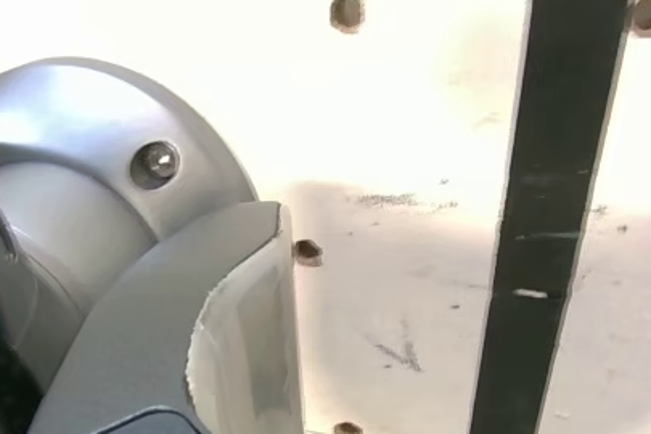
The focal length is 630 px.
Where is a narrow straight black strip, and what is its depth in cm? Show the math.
Location: (550, 221)
Opposite edges: (504, 201), (586, 219)
Size in the image = sqrt((586 - 504)^2 + (219 - 201)^2) = 84 px
Physical size ≈ 2.1 cm
Distance from the camera = focal length * physical size / size in the image = 630 * 2.1 / 84 = 15.8 cm
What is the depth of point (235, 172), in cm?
17.3
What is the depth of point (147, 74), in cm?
17.1
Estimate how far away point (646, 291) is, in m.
0.164
